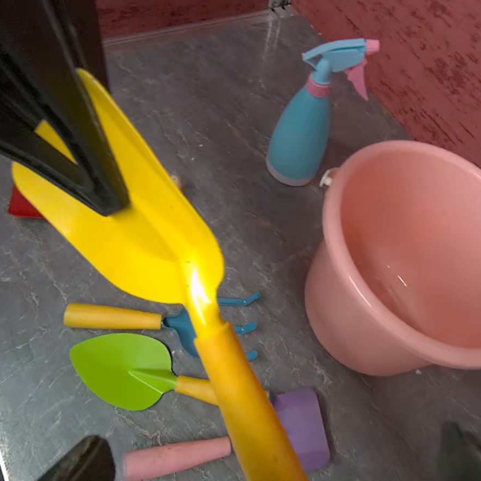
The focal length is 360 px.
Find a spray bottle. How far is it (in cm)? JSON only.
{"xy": [298, 143], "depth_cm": 49.6}
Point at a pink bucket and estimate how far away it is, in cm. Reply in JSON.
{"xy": [428, 276], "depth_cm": 45.7}
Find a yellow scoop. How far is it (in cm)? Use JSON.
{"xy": [150, 246], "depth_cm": 15.1}
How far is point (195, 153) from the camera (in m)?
0.552
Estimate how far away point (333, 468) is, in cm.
39.0
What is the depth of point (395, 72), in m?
0.684
